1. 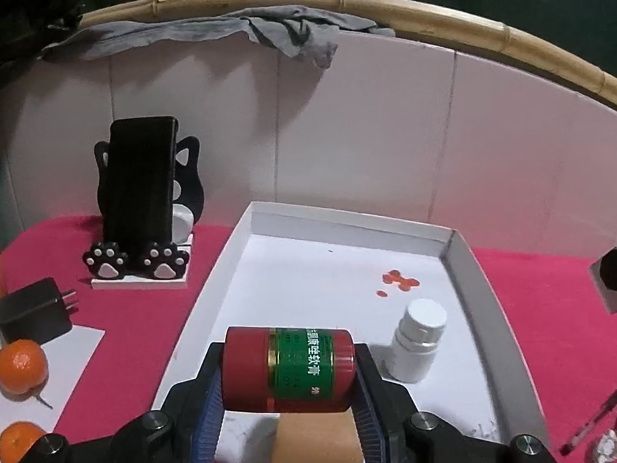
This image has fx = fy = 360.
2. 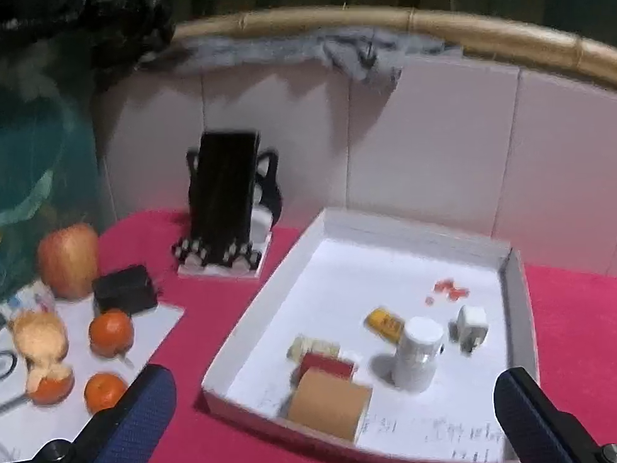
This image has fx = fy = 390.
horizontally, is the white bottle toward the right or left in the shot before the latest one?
right
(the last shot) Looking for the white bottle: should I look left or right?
right
